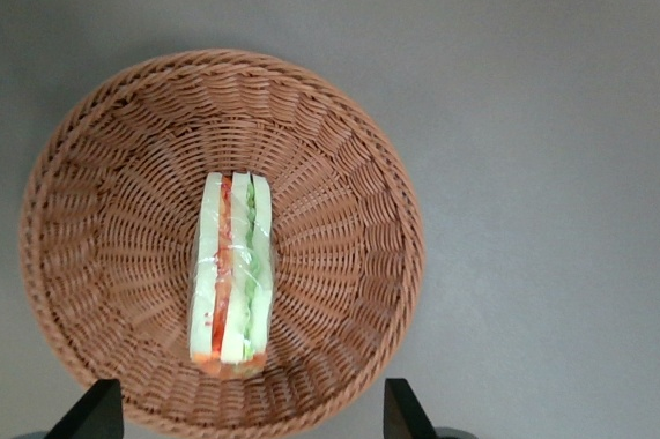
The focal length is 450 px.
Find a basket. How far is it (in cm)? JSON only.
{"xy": [109, 220], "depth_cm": 35.9}
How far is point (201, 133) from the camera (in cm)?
34.8
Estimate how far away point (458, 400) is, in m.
0.401
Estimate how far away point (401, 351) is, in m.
0.393
